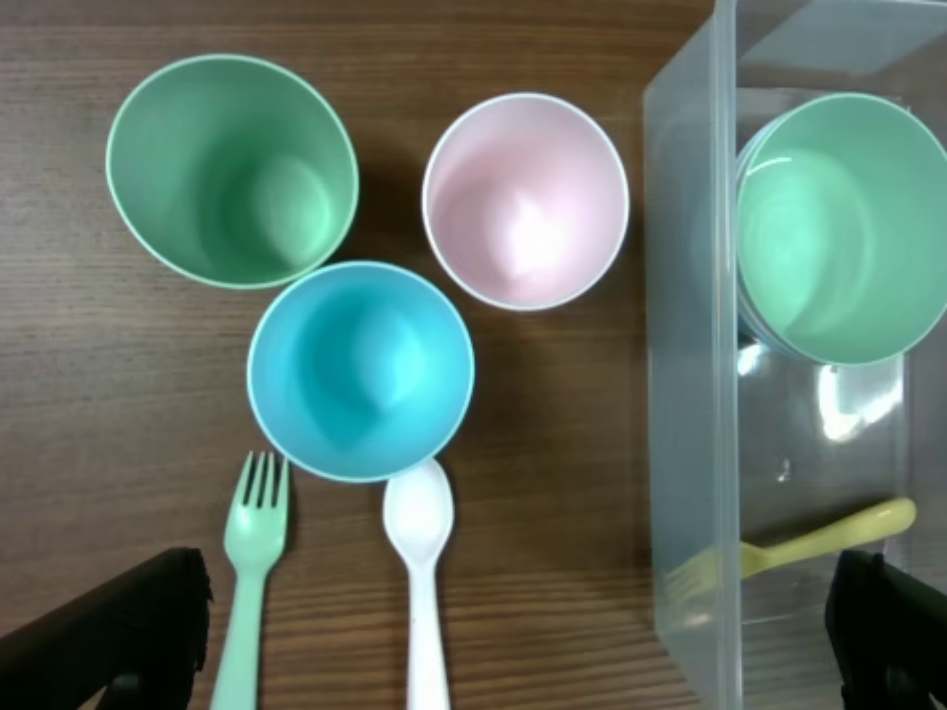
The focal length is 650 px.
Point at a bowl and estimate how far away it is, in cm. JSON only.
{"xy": [848, 228], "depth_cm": 33.1}
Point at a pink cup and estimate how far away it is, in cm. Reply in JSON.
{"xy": [525, 202], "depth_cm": 31.1}
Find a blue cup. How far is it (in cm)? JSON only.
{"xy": [361, 367], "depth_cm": 30.0}
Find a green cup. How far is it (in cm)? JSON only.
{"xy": [234, 170], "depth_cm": 27.7}
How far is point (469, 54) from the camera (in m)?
0.307
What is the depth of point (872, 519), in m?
0.353
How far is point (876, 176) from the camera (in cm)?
31.5
